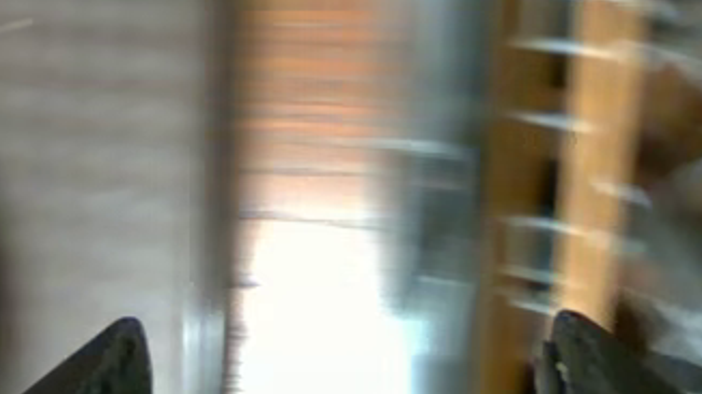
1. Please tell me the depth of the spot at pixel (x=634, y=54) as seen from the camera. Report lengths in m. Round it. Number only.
0.19
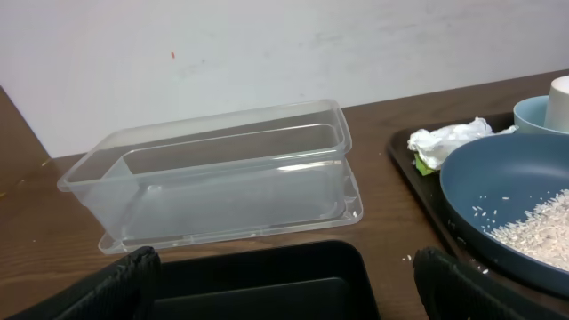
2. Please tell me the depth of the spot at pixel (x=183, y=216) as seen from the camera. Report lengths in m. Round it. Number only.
0.34
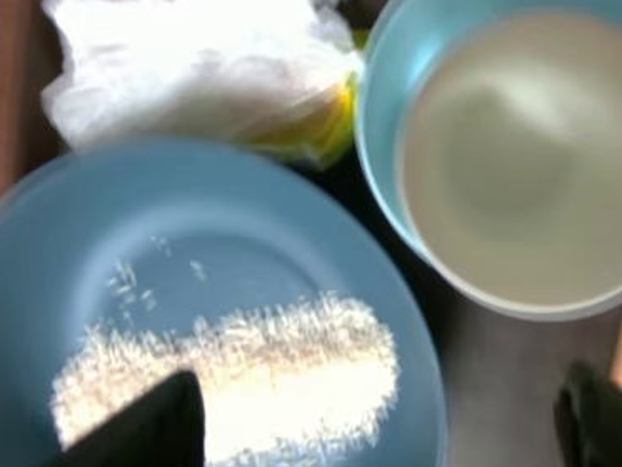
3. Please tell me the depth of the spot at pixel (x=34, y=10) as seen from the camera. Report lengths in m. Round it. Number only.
0.25
